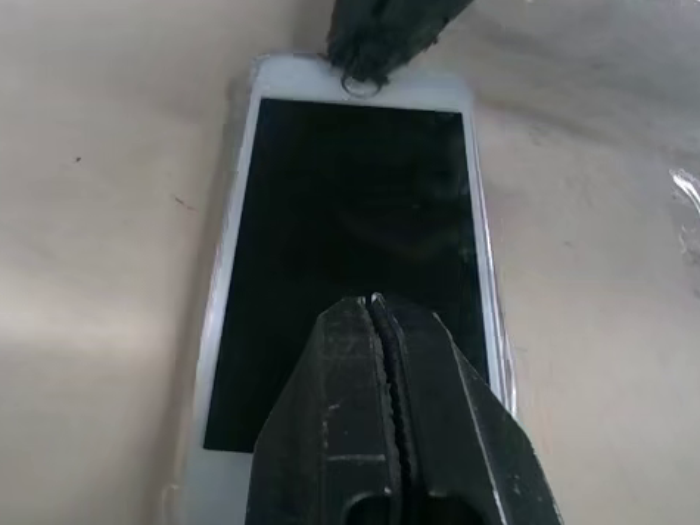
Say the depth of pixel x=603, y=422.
Roughly 4.8 in
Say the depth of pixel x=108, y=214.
Roughly 4.6 in
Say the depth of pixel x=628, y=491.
Roughly 4.4 in
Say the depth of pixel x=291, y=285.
Roughly 4.6 in
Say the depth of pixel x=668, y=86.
Roughly 7.8 in
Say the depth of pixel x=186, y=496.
Roughly 3.6 in
